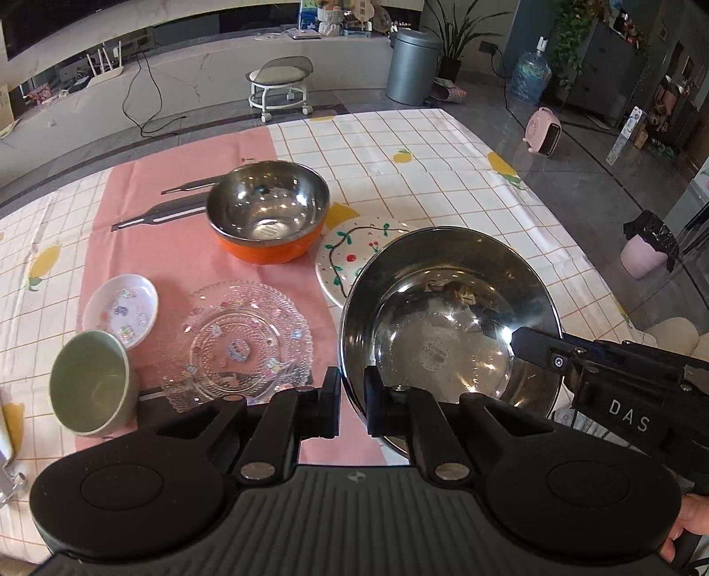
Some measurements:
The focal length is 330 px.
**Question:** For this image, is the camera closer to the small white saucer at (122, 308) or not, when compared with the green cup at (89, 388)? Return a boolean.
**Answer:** false

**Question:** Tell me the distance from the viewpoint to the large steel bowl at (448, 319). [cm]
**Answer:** 19.6 cm

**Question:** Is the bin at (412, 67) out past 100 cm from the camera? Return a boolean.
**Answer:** true

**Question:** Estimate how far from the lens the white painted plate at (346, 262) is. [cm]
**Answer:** 36.2 cm

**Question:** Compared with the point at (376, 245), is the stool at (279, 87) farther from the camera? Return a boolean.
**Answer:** true

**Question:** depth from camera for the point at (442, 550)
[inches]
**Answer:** 1.5 in

